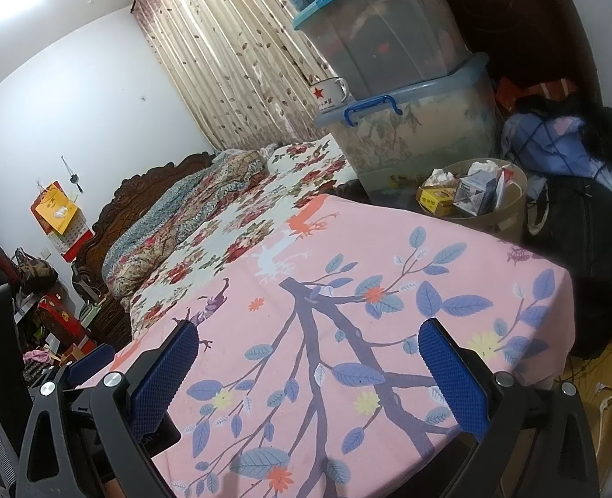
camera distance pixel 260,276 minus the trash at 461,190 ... 169 millimeters
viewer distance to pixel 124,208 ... 2049 millimeters
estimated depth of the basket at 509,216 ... 333 millimeters
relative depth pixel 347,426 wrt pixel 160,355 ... 123 millimeters
